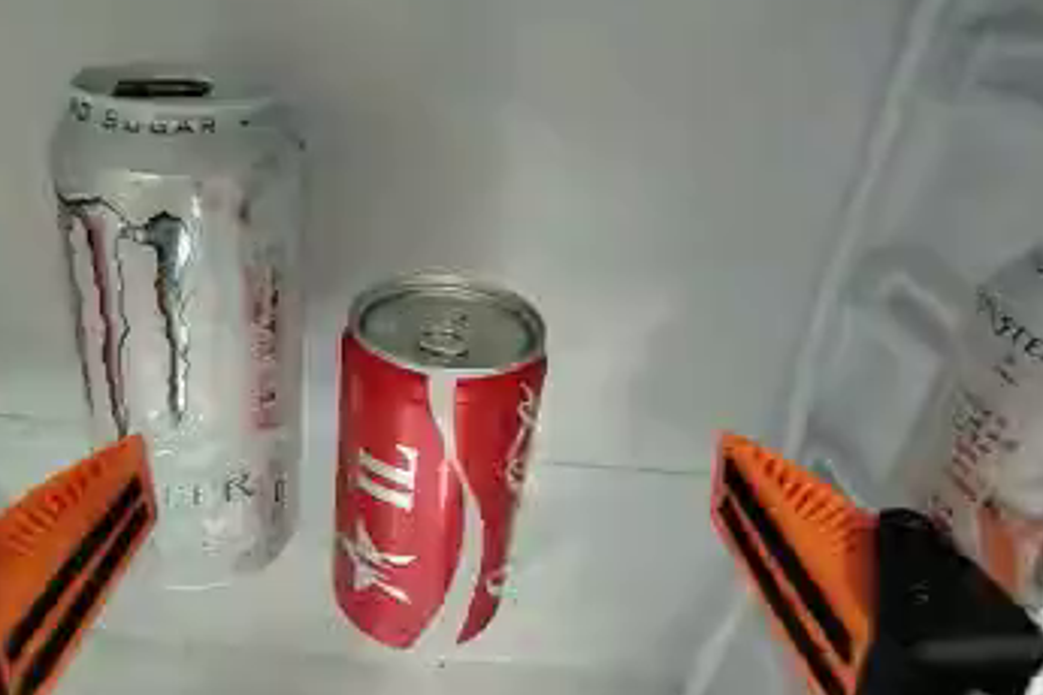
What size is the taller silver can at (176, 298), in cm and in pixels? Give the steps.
Real size ~ 15.2 cm
Edge pixels: (176, 74), (176, 581)
Apparent size = 581 - 74 = 507 px
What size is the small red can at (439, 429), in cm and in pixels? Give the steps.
Real size ~ 10.1 cm
Edge pixels: (433, 622), (445, 275)
Apparent size = sqrt((445 - 433)**2 + (622 - 275)**2) = 347 px
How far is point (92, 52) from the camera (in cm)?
25.9
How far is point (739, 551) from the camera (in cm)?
16.8
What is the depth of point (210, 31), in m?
0.255
